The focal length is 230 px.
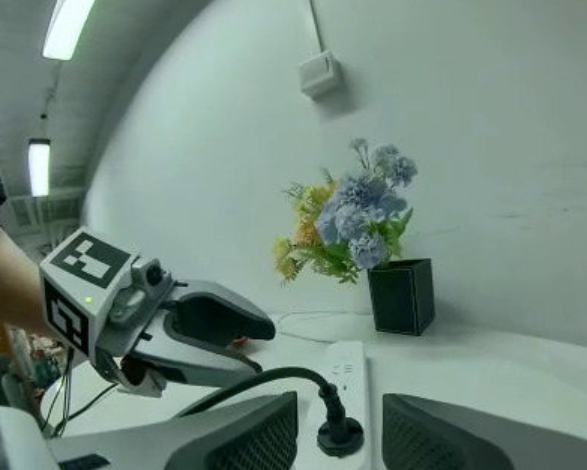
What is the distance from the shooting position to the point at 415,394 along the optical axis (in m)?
0.187

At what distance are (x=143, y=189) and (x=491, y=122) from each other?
5.288 feet

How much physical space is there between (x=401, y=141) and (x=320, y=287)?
0.399 metres

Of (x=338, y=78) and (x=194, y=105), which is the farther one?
(x=194, y=105)

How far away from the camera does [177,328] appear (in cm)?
21.3

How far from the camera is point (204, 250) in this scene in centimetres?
91.0

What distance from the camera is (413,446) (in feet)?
0.189

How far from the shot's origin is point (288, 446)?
76 mm

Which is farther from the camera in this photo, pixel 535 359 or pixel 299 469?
pixel 535 359

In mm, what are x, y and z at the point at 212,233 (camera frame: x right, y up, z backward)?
(-307, 11, -867)

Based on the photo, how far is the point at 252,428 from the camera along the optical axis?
0.195 feet

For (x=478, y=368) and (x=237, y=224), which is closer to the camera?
(x=478, y=368)

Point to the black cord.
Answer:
(251, 383)

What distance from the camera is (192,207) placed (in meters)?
0.947

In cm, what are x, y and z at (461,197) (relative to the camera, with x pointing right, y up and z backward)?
(32.5, 8.8, -37.8)

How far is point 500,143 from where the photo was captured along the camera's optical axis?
32.6cm

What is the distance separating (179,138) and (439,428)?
1.235 m

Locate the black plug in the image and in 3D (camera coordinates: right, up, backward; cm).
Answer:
(338,434), at (2.7, -14.0, -12.0)
